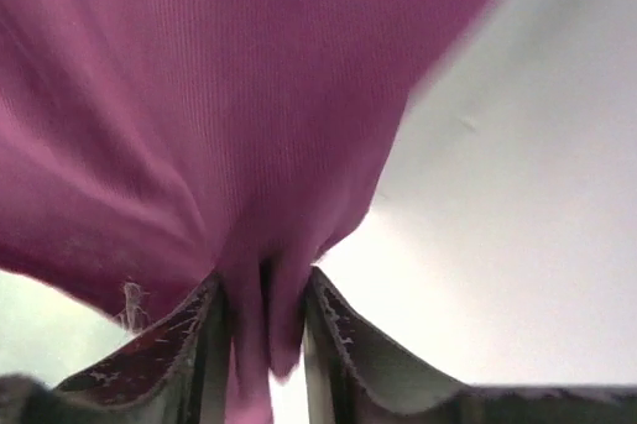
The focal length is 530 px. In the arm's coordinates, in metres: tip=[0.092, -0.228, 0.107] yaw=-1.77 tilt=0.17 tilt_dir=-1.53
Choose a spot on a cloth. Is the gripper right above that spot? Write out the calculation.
Cloth: at (82, 87)
Where the gripper would land: (262, 280)
Error right in the picture ~ -0.046 m
Error up in the picture ~ 0.027 m
Picture right, in the arm's axes = (cos(yaw), sin(yaw)) = (cos(-1.77), sin(-1.77)) = (-0.198, -0.980)
Picture up, in the arm's axes = (-sin(yaw), cos(yaw)) = (0.980, -0.198)
Move = error right * picture right + error up * picture up = -0.046 * (-0.198, -0.980) + 0.027 * (0.980, -0.198) = (0.036, 0.040) m
New position = tip + move = (0.092, -0.228) + (0.036, 0.040) = (0.128, -0.188) m
Distance to move = sqrt(0.036**2 + 0.040**2) = 0.054 m
Lined up (within 0.02 m)? 0.054 >= 0.02, so no
